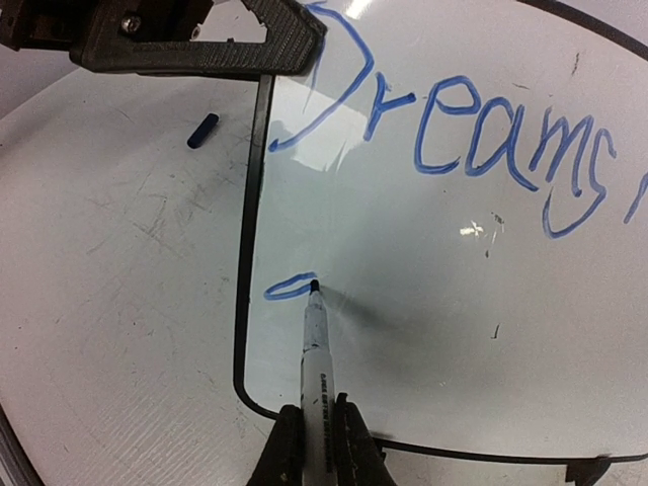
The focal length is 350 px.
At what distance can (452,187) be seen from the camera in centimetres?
11.1

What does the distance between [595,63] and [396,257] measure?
104mm

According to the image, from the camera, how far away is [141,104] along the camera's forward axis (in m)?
0.348

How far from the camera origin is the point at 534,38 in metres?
0.086

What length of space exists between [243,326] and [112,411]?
123 millimetres

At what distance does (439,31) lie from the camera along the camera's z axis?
0.309 ft

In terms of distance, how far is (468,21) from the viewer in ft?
0.297

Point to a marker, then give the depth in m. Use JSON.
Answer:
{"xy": [315, 349], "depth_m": 0.108}

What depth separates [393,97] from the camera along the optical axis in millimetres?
105

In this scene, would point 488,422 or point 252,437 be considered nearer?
point 488,422

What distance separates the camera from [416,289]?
126mm

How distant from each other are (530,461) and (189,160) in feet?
1.137

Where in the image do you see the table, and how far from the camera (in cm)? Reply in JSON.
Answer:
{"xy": [122, 253], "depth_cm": 24.2}

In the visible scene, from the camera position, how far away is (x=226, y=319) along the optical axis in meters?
0.220

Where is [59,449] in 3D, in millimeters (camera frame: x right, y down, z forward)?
(-169, 135, 158)

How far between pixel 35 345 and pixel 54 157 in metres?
0.214

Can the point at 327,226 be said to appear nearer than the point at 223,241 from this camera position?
Yes

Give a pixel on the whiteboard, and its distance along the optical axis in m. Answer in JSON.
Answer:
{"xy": [456, 304], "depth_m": 0.125}

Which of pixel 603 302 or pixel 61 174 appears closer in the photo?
pixel 603 302

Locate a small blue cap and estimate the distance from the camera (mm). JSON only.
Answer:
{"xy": [203, 131], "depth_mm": 311}

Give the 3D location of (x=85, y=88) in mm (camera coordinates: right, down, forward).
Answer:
(-317, -213, 374)
